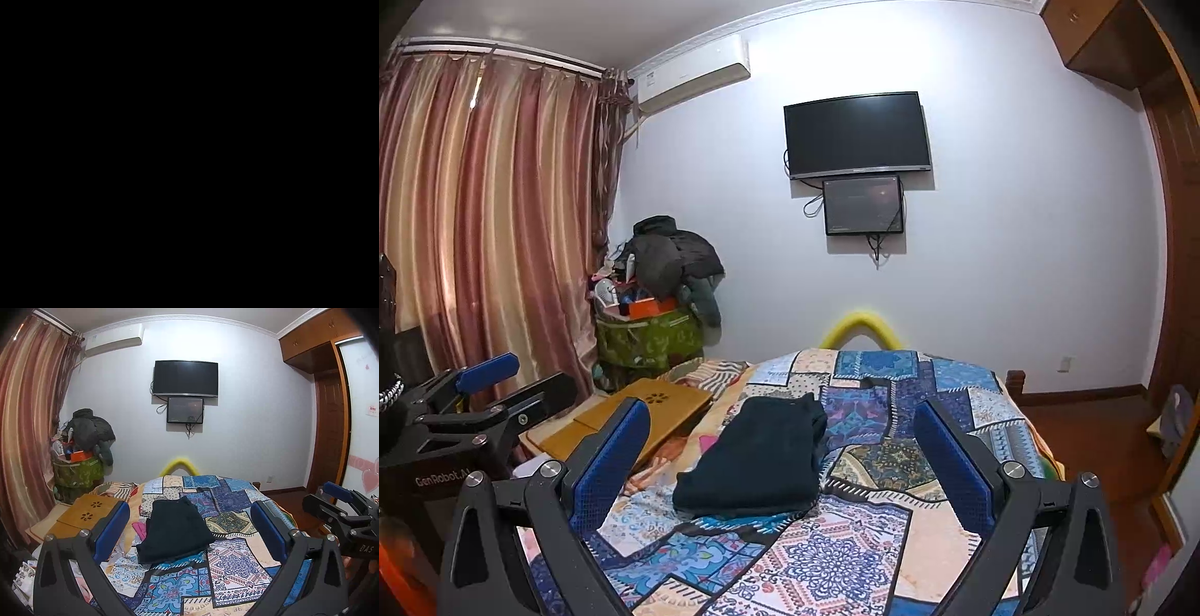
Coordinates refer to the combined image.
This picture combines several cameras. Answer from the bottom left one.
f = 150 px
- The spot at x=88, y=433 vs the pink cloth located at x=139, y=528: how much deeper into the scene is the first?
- 2.2 feet
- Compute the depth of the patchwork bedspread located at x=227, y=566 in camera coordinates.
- 1.1 feet
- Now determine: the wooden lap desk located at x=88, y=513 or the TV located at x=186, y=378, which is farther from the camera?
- The TV
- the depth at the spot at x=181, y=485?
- 3.1 feet
